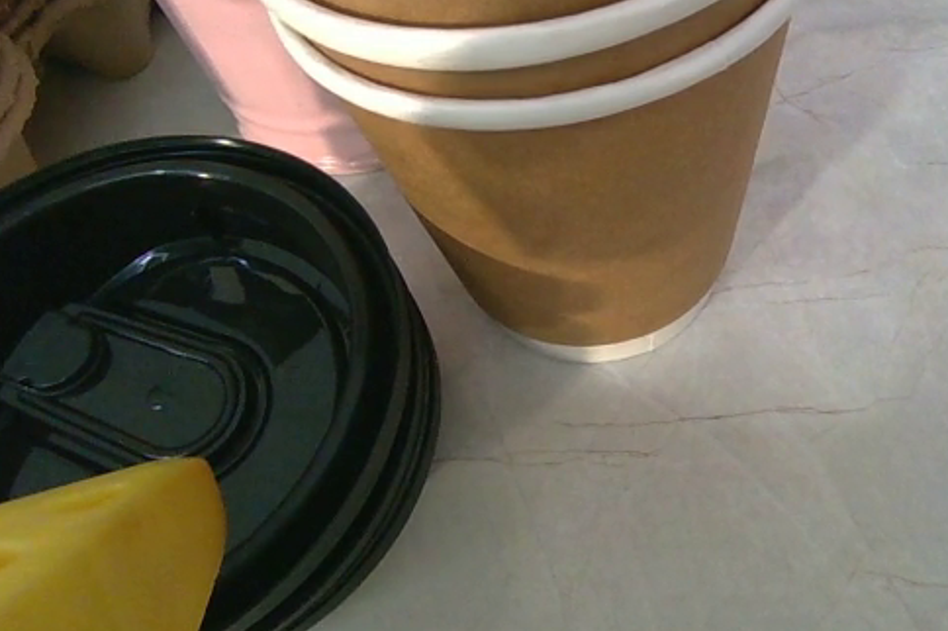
**Question:** Sliding the black lid at pixel <187, 296> straight sideways out of the frame, which way is the shorter trip, left or right?
**Answer:** Left.

**Question:** If I poke the black lid at pixel <187, 296> on its right side, will it slide toward the centre of the photo?
**Answer:** No.

